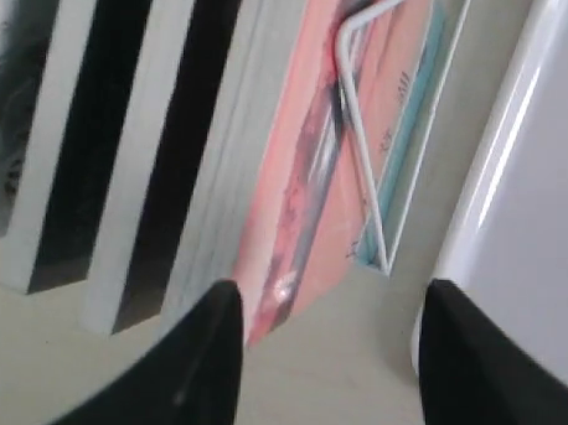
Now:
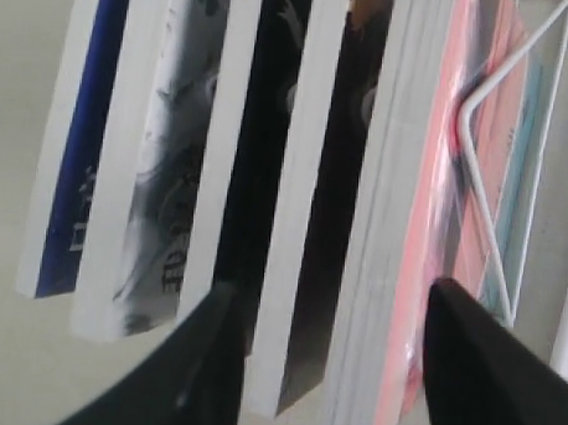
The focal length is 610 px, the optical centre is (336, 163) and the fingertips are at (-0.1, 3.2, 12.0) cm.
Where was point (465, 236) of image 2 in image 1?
[342, 172]
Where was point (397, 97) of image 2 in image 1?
out of view
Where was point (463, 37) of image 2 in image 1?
out of view
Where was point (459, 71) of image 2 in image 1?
out of view
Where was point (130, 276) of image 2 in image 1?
out of view
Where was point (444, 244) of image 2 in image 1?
[314, 173]
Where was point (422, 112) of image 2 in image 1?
[291, 19]
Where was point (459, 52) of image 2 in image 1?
out of view
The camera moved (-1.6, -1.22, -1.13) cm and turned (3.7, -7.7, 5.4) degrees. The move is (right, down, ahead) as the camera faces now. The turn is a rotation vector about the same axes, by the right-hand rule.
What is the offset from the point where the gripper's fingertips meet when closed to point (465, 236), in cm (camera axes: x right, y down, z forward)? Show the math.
Same point in image 1: (342, 172)
Lens distortion: small
Corrected for the turn = (342, 172) rotated by (-3.7, 7.7, -5.4) degrees = (427, 207)
Parallax in x = 427 - 465 = -38 px
Pixels from centre = 427 - 336 = 91 px
Depth = (focal length · move right - pixels from centre · move ahead) / parallax = (610 · (-1.6) - 91 · (-1.13)) / (-38) = (-976 - (-102.83)) / (-38) = -873.17 / (-38) = 23.0 cm
Right of the camera = (x - centre x) · depth / focal length = (465 - 336) · 23.0 / 610 = 4.9 cm
Down from the camera = (y - centre y) · depth / focal length = (236 - 163) · 23.0 / 610 = 2.8 cm
Offset = (right, down, depth) - fingertips = (4.9, 2.8, 23.0) - (-0.1, 3.2, 12.0) = (5.0, -0.4, 11.0) cm
Would the fingertips close on that exact spot? no
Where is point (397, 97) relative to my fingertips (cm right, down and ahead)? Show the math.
Same point in image 1: out of view, so can't triangulate
Depth by eye ≈ 16.5 cm
Right of the camera = (x - centre x) · depth / focal length = (397 - 336) · 16.5 / 610 = 1.6 cm
Down from the camera = (y - centre y) · depth / focal length = (97 - 163) · 16.5 / 610 = -1.8 cm
Offset = (right, down, depth) - fingertips = (1.6, -1.8, 16.5) - (-0.1, 3.2, 12.0) = (1.7, -5.0, 4.5) cm
Would the fingertips close on that exact spot? no
